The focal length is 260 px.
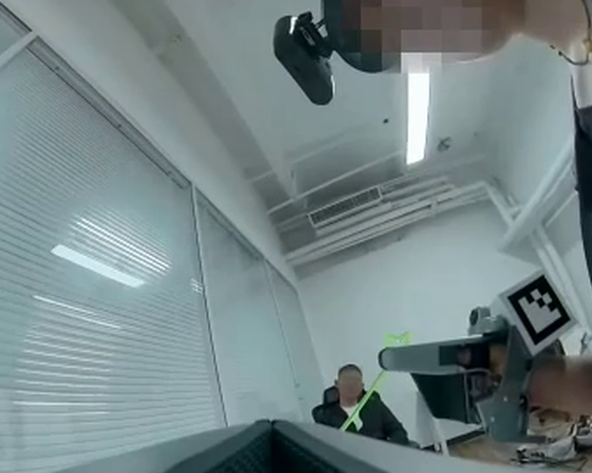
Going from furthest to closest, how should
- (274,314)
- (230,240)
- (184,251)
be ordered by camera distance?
(274,314) > (230,240) > (184,251)

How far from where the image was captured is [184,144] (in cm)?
164.7

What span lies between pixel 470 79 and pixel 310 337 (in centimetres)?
343.0

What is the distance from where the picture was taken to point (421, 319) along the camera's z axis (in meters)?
2.957

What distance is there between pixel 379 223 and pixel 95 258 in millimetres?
3051

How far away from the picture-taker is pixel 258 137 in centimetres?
252.7

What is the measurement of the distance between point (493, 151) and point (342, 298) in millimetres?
2902

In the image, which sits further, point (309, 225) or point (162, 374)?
point (309, 225)

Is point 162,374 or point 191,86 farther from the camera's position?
point 191,86

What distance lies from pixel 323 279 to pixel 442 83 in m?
2.668

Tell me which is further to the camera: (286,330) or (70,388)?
(286,330)

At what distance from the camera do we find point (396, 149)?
3257mm

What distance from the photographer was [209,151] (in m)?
2.112

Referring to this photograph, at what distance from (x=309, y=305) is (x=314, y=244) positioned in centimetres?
80.9

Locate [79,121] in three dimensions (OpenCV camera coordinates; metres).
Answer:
(-0.770, -0.462, 0.779)

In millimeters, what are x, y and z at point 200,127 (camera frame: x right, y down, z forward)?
(-790, -962, 2158)

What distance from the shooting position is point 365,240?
3709 millimetres

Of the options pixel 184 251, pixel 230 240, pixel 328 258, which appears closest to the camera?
pixel 184 251

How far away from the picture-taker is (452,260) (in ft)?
10.646

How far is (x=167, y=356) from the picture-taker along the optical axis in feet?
2.439

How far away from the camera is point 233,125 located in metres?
2.556

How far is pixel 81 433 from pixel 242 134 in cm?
273.4

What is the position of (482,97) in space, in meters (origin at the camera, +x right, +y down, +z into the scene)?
(2.134, -1.659, 2.685)
